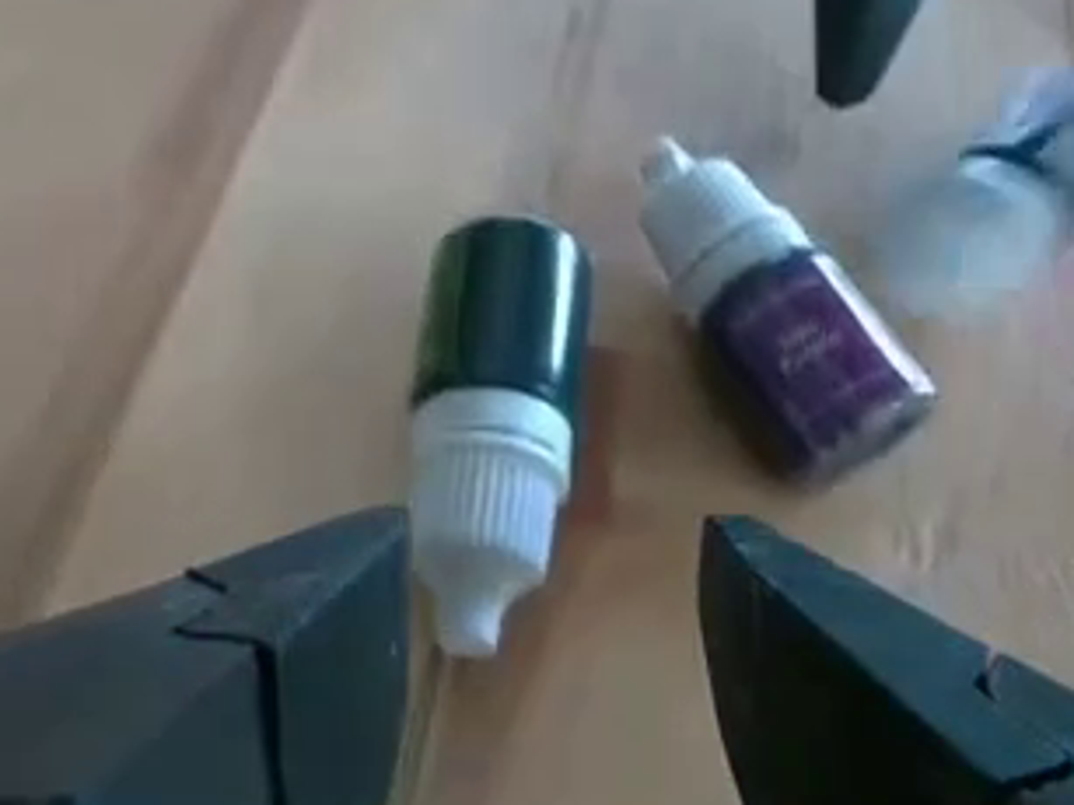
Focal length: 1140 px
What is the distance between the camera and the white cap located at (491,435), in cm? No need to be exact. 12 cm
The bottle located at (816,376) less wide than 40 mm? yes
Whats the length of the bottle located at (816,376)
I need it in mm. 47 mm
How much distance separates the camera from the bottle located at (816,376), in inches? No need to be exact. 5 in
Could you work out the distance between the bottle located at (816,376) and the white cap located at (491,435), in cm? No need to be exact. 4 cm
